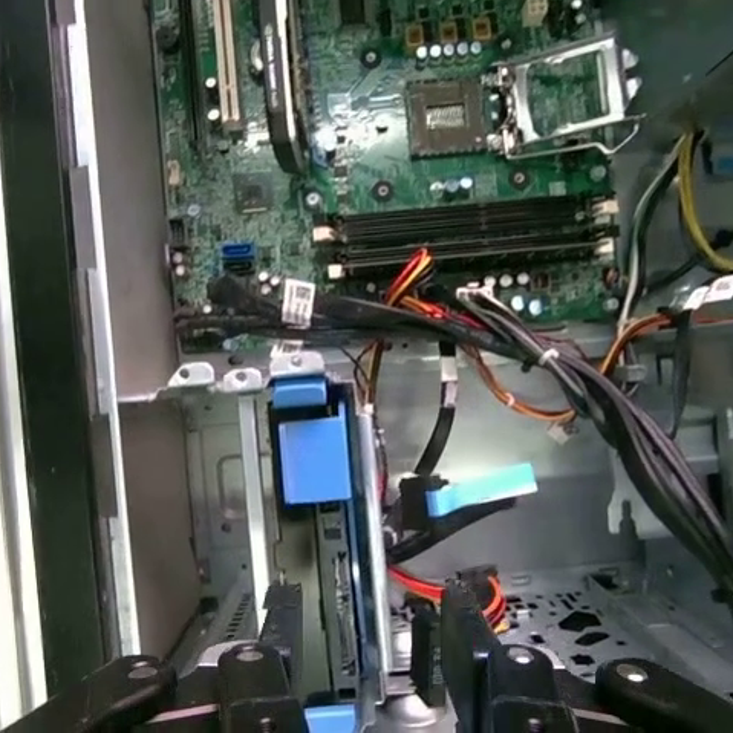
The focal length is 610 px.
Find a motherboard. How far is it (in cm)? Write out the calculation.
Location: (461, 89)
Edge pixels: (166, 161), (609, 161)
Size in pixels = 609 - 166 = 443 px
Actual size: about 24.2 cm
Distance = focal length * actual size / size in pixels = 610 * 24.2 / 443 = 33.3 cm
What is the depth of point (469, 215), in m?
0.325
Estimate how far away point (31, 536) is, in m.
0.179
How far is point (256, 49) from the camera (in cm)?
32.9
